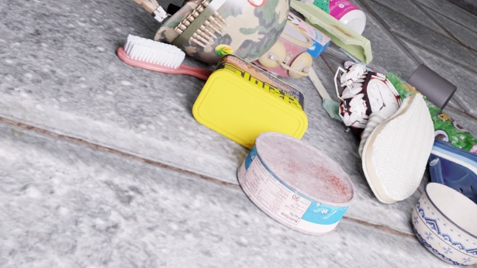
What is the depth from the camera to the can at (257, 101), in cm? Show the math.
Edges: (205, 82), (303, 135)
Actual size parallel to the image plane: about 13.9 cm
Size in pixels = sqrt((303 - 205)^2 + (135 - 82)^2) = 111 px
Focal length: about 710 px
Distance from the camera = focal length * actual size / size in pixels = 710 * 13.9 / 111 = 88.9 cm
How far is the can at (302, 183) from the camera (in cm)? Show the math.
Edges: (246, 156), (344, 214)
Actual size parallel to the image plane: about 12.7 cm
Size in pixels = sqrt((344 - 246)^2 + (214 - 156)^2) = 114 px
Distance from the camera = focal length * actual size / size in pixels = 710 * 12.7 / 114 = 79.1 cm
